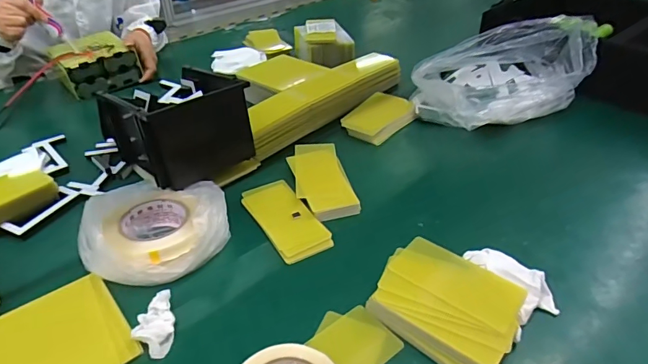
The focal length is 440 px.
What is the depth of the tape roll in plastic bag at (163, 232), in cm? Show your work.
Edges: (78, 232), (230, 232)
Physical size ≈ 19.4 cm
Size in pixels = 230 - 78 = 152 px
Depth = focal length × physical size / size in pixels = 440 × 19.4 / 152 = 56.2 cm
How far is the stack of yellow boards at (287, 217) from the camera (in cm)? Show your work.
Edges: (262, 186), (313, 255)
Physical size ≈ 12.0 cm
Size in pixels = √((313 - 262)² + (255 - 186)²) = 86 px
Depth = focal length × physical size / size in pixels = 440 × 12.0 / 86 = 61.4 cm
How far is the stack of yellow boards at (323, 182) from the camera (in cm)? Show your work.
Edges: (301, 144), (335, 219)
Physical size ≈ 12.7 cm
Size in pixels = √((335 - 301)² + (219 - 144)²) = 82 px
Depth = focal length × physical size / size in pixels = 440 × 12.7 / 82 = 68.1 cm
